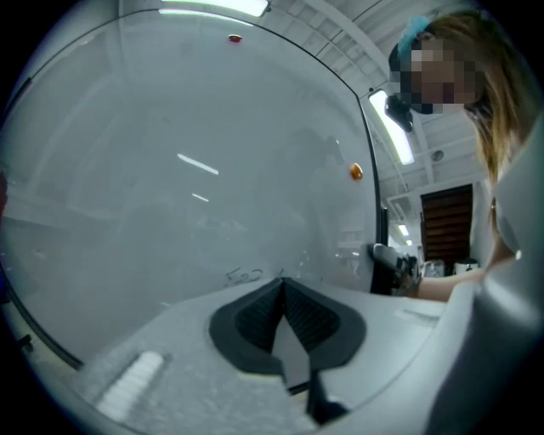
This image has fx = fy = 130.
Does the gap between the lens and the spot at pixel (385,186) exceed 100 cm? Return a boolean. True
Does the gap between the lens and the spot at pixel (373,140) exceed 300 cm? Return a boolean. False
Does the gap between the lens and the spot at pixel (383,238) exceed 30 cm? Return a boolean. False
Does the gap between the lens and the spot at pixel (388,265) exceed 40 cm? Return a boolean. False
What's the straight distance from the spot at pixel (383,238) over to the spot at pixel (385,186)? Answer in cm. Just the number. 291.5
